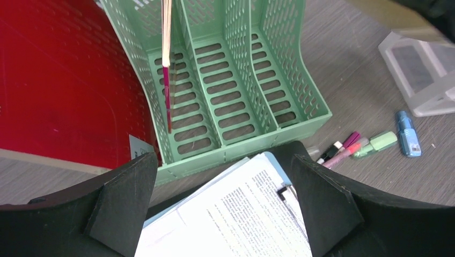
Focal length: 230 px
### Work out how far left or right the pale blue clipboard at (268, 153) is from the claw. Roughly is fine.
68 millimeters to the right.

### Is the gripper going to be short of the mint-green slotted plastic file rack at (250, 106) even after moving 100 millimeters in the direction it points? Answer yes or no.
Yes.

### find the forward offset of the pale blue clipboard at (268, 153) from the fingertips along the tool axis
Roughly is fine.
125 millimeters.

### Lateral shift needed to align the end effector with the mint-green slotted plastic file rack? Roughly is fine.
46 millimeters to the right.

